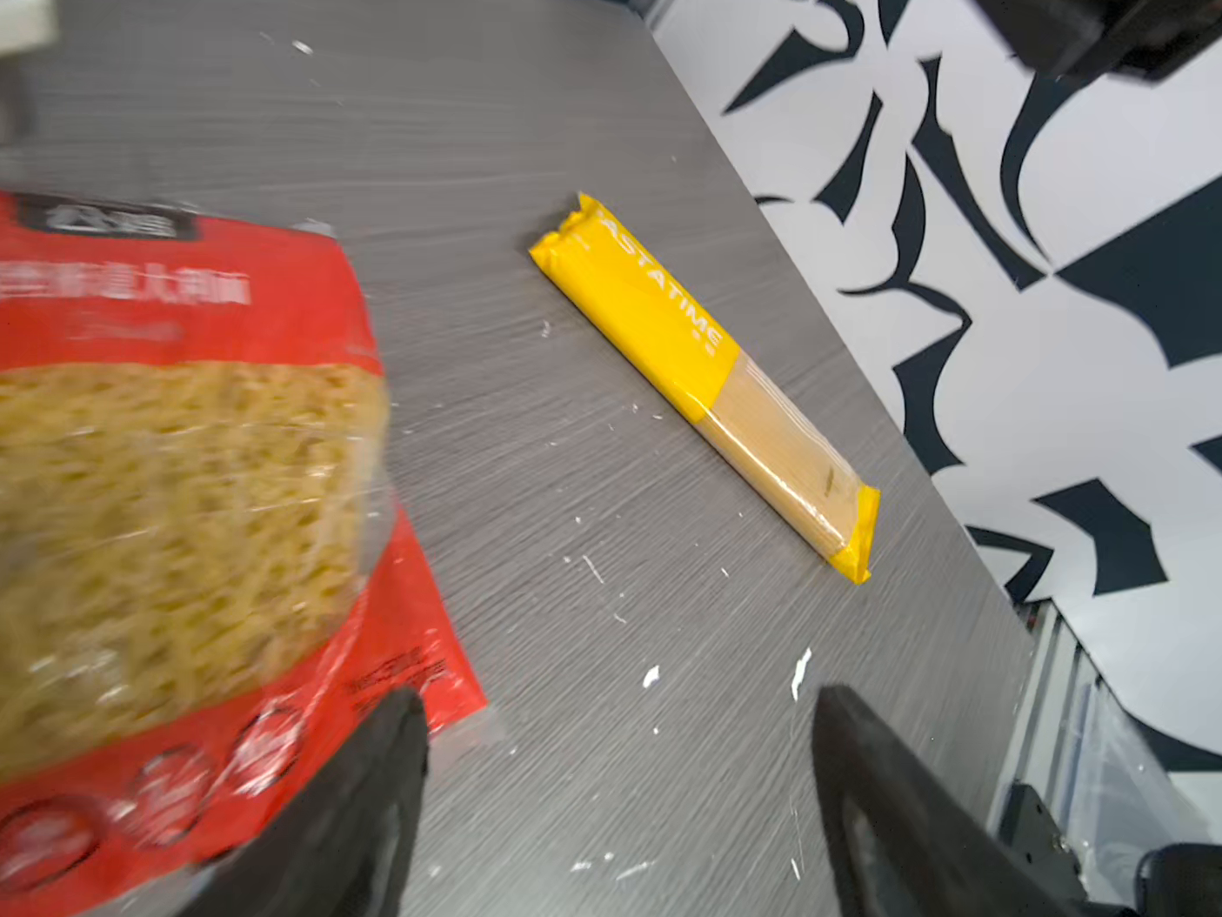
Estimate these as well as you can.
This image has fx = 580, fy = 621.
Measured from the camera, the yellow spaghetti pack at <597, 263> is 370 millimeters away.
